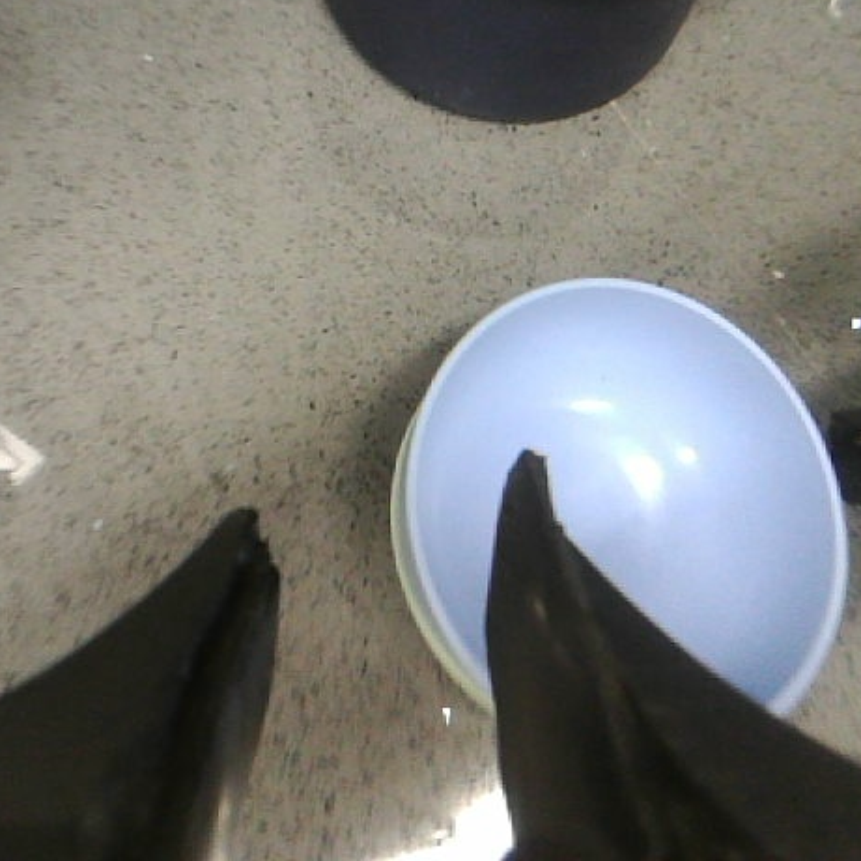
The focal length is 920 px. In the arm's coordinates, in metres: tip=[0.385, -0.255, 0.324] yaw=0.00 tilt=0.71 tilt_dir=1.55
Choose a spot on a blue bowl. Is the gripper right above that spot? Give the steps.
Blue bowl: at (645, 471)
Spot straight below the gripper: (364, 686)
Gap right in the image ≈ 0.094 m
Gap up in the image ≈ 0.073 m
Image right, in the arm's axes = (cos(yaw), sin(yaw)) = (cos(0.00), sin(0.00)) = (1.000, 0.000)
Image up, in the arm's axes = (-sin(yaw), cos(yaw)) = (0.000, 1.000)
Move = gap right · image right + gap up · image up = 0.094 · (1.000, 0.000) + 0.073 · (0.000, 1.000) = (0.094, 0.073) m
Target = tip + move = (0.385, -0.255) + (0.094, 0.073) = (0.479, -0.182) m
Distance to move = √(0.094² + 0.073²) = 0.119 m
Lined up (within 0.02 m)? 0.119 ≥ 0.02, so no
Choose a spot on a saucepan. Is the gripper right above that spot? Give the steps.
Saucepan: at (514, 28)
Spot straight below the gripper: (364, 686)
Gap right in the image ≈ 0.041 m
Gap up in the image ≈ 0.215 m
Image right, in the arm's axes = (cos(yaw), sin(yaw)) = (cos(0.00), sin(0.00)) = (1.000, 0.000)
Image up, in the arm's axes = (-sin(yaw), cos(yaw)) = (0.000, 1.000)
Move = gap right · image right + gap up · image up = 0.041 · (1.000, 0.000) + 0.215 · (0.000, 1.000) = (0.041, 0.215) m
Target = tip + move = (0.385, -0.255) + (0.041, 0.215) = (0.426, -0.040) m
Distance to move = √(0.041² + 0.215²) = 0.219 m
Lined up (within 0.02 m)? 0.219 ≥ 0.02, so no
